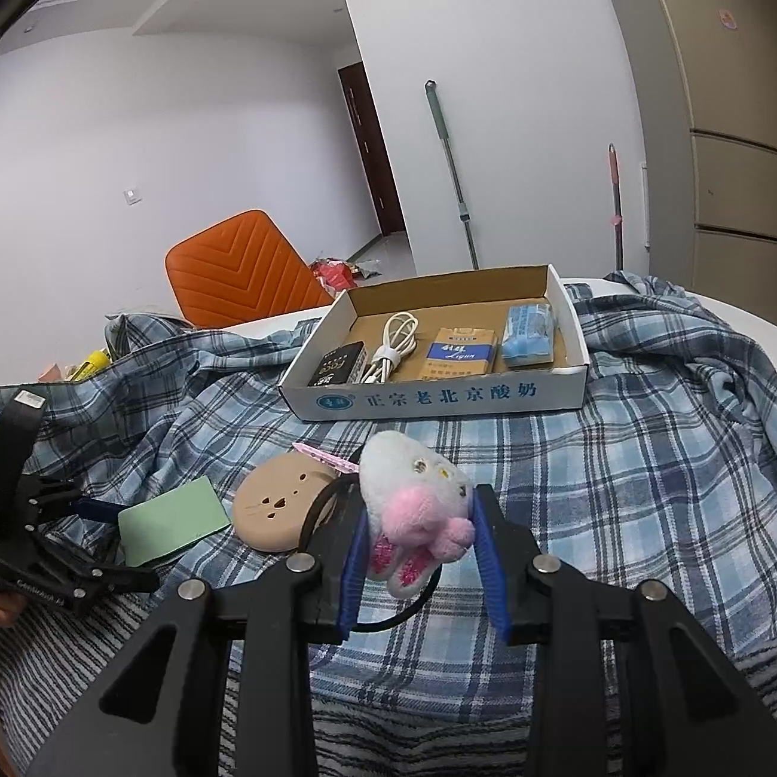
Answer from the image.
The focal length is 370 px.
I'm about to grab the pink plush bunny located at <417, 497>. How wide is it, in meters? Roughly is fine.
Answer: 0.03 meters.
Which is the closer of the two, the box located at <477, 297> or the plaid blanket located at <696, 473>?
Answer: The plaid blanket.
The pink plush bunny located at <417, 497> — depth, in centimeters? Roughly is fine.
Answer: 10 centimeters.
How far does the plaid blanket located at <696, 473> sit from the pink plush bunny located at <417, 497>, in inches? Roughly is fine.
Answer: 8 inches.
